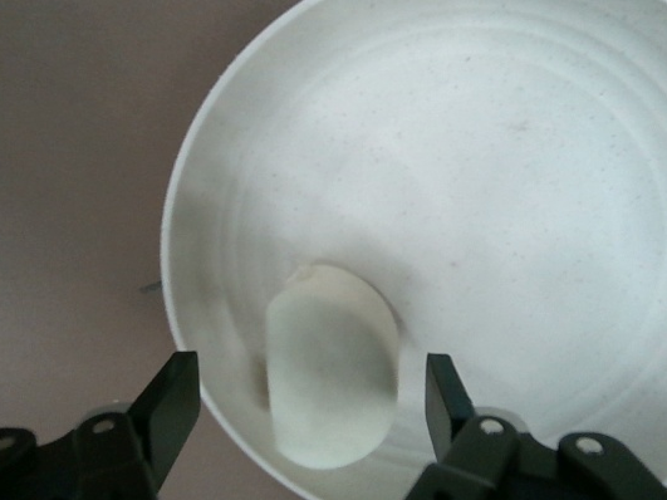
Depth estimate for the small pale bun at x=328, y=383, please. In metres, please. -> 0.163 m
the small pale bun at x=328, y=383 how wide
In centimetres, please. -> 4.5 cm
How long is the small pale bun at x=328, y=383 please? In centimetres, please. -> 6.9 cm
